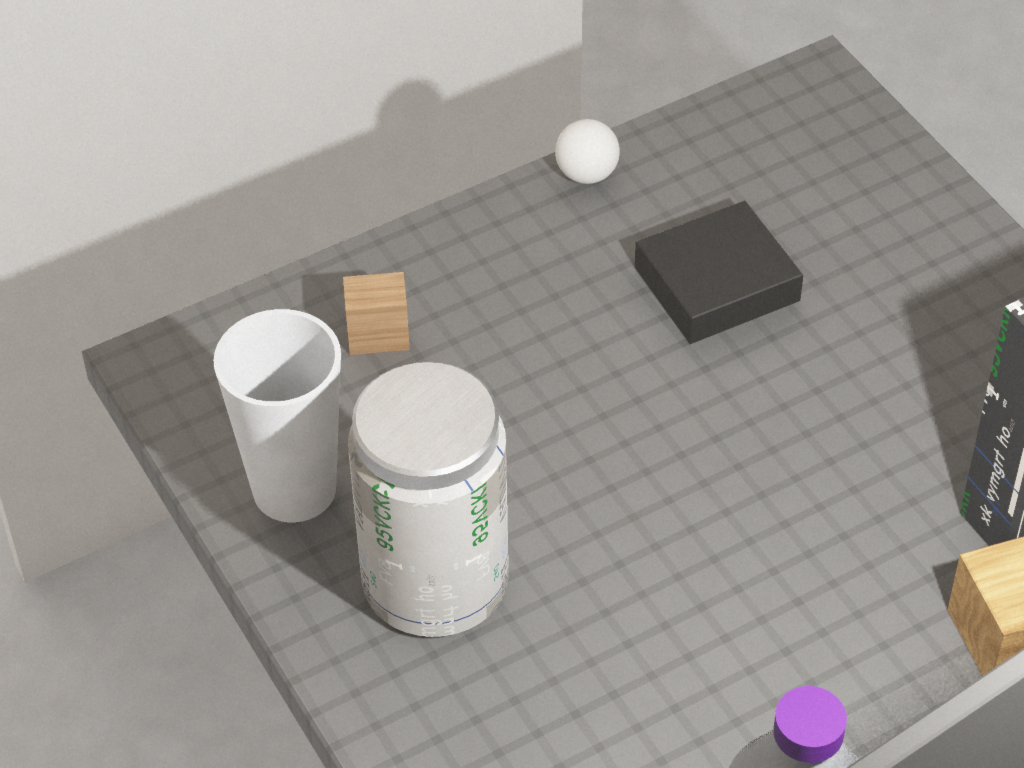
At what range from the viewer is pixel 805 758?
102.7cm

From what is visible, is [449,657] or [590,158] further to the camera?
[590,158]

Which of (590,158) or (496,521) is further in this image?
(590,158)

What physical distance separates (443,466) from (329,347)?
133mm

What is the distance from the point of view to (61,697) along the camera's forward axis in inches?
80.23

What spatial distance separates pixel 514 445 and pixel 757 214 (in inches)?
9.22

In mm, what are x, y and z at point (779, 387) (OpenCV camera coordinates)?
(155, 2, 1415)

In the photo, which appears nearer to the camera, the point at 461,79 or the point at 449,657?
the point at 449,657

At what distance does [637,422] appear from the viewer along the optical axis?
4.592 ft

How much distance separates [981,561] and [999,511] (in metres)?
0.05

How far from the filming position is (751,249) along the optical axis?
1452 mm

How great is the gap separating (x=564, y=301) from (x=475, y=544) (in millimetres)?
253

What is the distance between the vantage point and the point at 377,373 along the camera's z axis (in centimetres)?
142.5

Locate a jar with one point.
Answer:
(430, 498)

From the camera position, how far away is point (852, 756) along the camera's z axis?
1.06 metres

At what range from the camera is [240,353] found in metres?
1.31

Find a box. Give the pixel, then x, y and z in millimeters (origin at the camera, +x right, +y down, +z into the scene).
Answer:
[718, 271], at (122, -66, 1441)

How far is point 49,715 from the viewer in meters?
2.03

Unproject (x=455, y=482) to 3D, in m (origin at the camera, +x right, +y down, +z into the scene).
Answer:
(-0.028, 0.049, 1.207)
